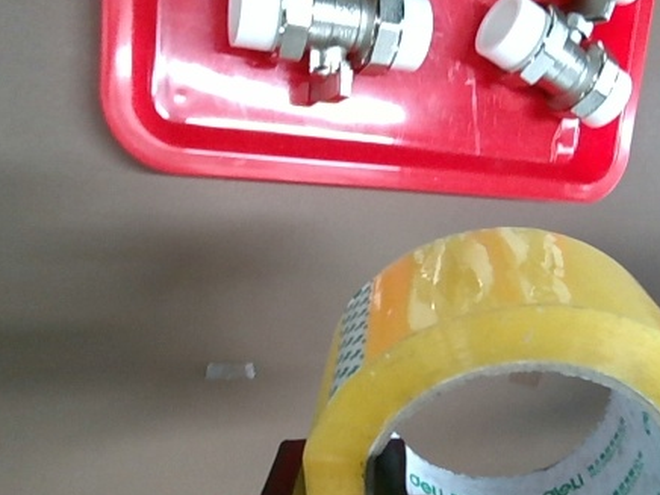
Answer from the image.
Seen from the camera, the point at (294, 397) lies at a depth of 14.9 in.
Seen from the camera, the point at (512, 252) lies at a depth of 5.9 in.
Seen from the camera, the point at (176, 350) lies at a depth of 13.6 in.
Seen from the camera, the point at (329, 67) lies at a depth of 11.9 in.
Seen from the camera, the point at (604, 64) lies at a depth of 13.9 in.
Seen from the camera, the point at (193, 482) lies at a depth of 14.4 in.
